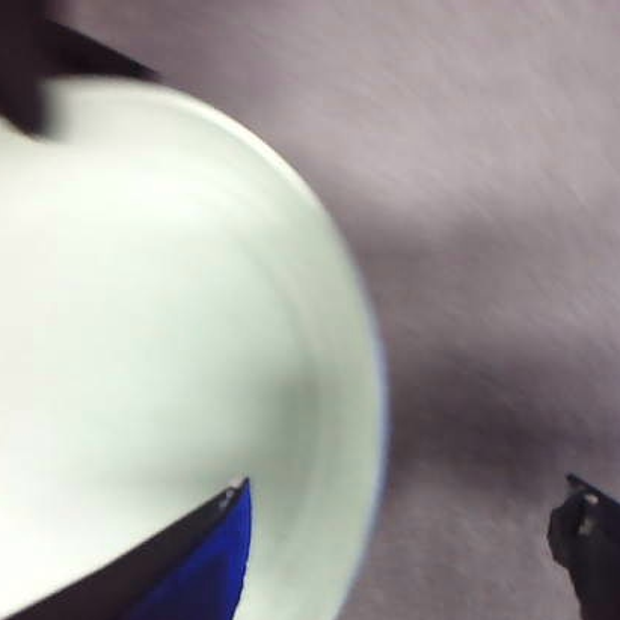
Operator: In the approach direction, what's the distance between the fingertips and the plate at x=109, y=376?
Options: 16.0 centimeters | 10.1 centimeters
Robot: 10.1 centimeters
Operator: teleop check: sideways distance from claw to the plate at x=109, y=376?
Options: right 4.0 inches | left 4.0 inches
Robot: left 4.0 inches
